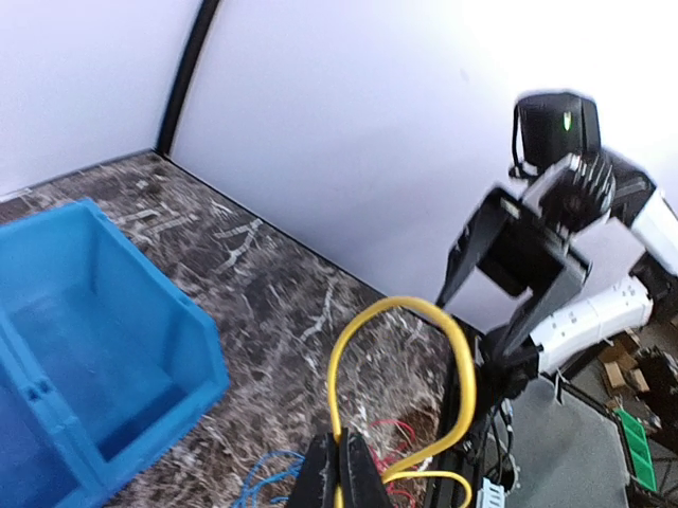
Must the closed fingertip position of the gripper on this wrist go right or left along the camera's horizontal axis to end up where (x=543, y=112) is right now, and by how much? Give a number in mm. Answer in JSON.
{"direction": "right", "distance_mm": 167}

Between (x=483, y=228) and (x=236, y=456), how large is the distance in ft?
0.981

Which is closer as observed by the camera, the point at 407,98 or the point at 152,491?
the point at 152,491

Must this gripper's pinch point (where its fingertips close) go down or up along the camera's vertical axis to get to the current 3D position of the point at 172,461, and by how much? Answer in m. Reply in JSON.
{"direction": "down", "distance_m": 0.134}

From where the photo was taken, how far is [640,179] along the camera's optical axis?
0.244 meters

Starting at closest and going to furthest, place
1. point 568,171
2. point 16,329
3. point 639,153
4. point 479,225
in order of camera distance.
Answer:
1. point 568,171
2. point 479,225
3. point 16,329
4. point 639,153

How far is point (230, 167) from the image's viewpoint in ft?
2.391

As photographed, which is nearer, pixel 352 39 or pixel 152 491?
pixel 152 491

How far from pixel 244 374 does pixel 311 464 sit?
0.341 meters

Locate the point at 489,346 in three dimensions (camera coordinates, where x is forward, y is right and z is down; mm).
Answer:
(447, 215, 122)

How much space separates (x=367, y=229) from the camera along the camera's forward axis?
2.233ft

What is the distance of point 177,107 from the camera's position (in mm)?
697

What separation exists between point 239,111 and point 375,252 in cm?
38.7

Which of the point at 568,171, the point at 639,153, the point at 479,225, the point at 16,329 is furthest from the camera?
the point at 639,153

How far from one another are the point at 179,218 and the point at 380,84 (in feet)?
1.323

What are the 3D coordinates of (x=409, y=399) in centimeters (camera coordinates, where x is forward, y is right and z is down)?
(46.6, 10.9, 19.7)

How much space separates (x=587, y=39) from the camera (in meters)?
0.409

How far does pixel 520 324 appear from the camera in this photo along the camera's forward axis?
224 mm

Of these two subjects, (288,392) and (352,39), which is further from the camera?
(352,39)

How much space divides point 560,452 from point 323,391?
45.4 centimetres

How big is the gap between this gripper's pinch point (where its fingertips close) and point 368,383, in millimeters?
388

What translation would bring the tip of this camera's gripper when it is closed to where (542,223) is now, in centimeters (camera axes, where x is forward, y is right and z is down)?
(13.9, 15.1, -7.7)

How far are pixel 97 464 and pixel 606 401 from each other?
331.7cm

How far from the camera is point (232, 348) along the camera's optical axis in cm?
41.3

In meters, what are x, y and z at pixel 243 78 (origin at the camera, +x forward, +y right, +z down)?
(0.641, -0.170, -0.346)

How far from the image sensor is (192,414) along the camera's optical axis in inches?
10.89

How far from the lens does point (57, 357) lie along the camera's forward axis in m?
0.286
